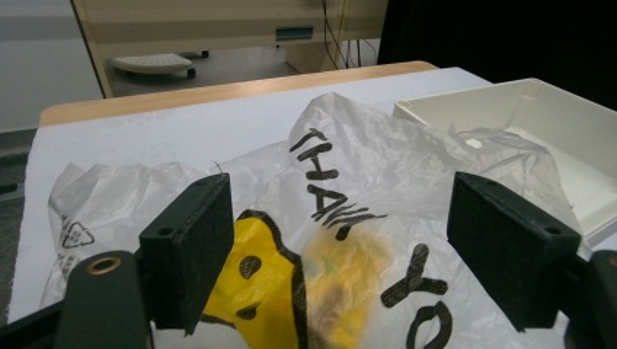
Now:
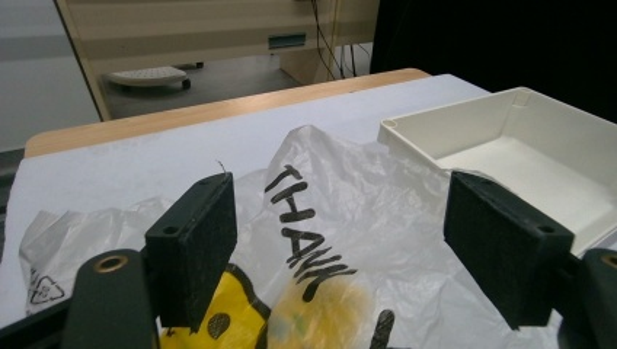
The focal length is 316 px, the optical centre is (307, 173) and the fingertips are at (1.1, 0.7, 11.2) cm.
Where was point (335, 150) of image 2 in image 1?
[358, 117]
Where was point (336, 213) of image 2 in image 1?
[359, 175]
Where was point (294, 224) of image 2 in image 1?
[319, 182]
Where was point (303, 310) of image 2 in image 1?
[336, 248]
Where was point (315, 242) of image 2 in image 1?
[338, 200]
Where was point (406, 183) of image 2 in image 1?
[428, 149]
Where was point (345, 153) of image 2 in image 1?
[368, 119]
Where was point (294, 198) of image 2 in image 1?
[319, 158]
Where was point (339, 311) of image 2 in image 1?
[374, 247]
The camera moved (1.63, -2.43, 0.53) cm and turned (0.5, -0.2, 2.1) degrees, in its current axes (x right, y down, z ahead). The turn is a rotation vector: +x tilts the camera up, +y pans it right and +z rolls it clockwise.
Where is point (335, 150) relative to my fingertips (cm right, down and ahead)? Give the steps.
Same point in image 1: (358, 117)
Lens distortion: small
Without the rotation = (358, 117) rotated by (-0.5, 0.2, -2.1) degrees = (357, 118)
Shift in y = 118 - 150 = -32 px
Pixels from centre = 118 - 173 = -55 px
Depth = (focal length × move down - pixels from centre × move ahead) / shift = (316 × (-2.43) - (-55) × 0.53) / (-32) = (-767.88 - (-29.15)) / (-32) = -738.73 / (-32) = 23.1 cm
Right of the camera = (x - centre x) × depth / focal length = (335 - 307) × 23.1 / 316 = 2.0 cm
Down from the camera = (y - centre y) × depth / focal length = (150 - 173) × 23.1 / 316 = -1.7 cm
From the fingertips = (right, down, depth) - fingertips = (2.0, -1.7, 23.1) - (1.1, 0.7, 11.2) = (0.9, -2.4, 11.9) cm
Is that point where the fingertips would close? no
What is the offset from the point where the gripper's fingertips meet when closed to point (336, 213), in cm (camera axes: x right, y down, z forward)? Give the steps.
Same point in image 1: (359, 175)
Lens distortion: small
Without the rotation = (359, 175) rotated by (-0.5, 0.2, -2.1) degrees = (360, 176)
Shift in y = 176 - 213 = -37 px
Pixels from centre = 176 - 173 = 3 px
Depth = (focal length × move down - pixels from centre × move ahead) / shift = (316 × (-2.43) - 3 × 0.53) / (-37) = (-767.88 - 1.59) / (-37) = -769.47 / (-37) = 20.8 cm
Right of the camera = (x - centre x) × depth / focal length = (336 - 307) × 20.8 / 316 = 1.9 cm
Down from the camera = (y - centre y) × depth / focal length = (213 - 173) × 20.8 / 316 = 2.6 cm
From the fingertips = (right, down, depth) - fingertips = (1.9, 2.6, 20.8) - (1.1, 0.7, 11.2) = (0.8, 1.9, 9.6) cm
Is that point where the fingertips would close? no
